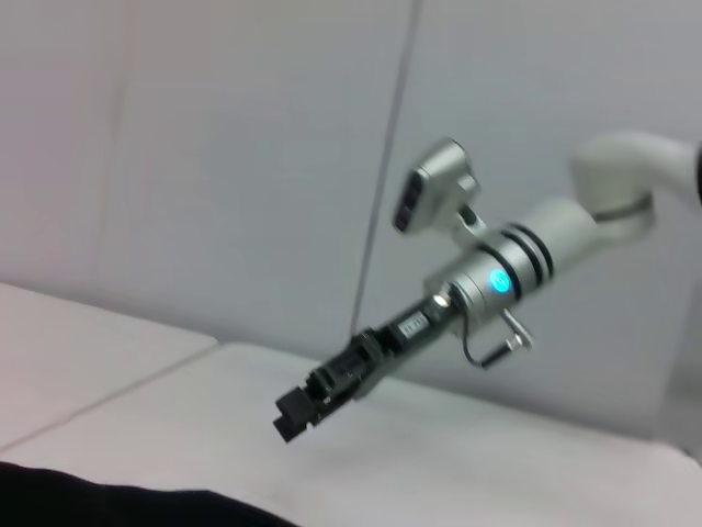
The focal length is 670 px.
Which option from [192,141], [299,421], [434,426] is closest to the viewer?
[299,421]

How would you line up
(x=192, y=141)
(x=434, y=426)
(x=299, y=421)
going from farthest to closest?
(x=192, y=141) → (x=434, y=426) → (x=299, y=421)

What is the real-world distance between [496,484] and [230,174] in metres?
0.514

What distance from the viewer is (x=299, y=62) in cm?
84.8

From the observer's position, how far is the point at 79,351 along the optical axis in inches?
29.11

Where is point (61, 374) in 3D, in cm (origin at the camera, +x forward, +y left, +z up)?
(66.9, 28.0, -10.7)

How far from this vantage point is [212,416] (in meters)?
0.634

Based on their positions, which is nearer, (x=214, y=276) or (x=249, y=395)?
(x=249, y=395)

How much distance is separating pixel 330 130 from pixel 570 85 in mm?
290

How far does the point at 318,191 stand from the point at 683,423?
52.4 cm

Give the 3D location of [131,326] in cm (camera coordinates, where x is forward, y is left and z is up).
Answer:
(85.8, 27.2, -7.6)

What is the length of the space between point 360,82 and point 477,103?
14.7 cm

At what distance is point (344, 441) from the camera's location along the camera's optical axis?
623 millimetres

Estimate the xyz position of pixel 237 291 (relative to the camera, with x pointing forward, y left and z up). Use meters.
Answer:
(0.898, 0.143, -0.033)

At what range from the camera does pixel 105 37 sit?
35.25 inches

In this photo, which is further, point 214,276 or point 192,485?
point 214,276

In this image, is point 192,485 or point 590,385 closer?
point 192,485

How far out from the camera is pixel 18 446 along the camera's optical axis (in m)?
0.521

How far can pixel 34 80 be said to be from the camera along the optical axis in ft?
3.019

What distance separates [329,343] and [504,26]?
44.4cm

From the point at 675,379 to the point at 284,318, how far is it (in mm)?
483

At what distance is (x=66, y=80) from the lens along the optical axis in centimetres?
91.2

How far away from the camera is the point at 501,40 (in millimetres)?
793
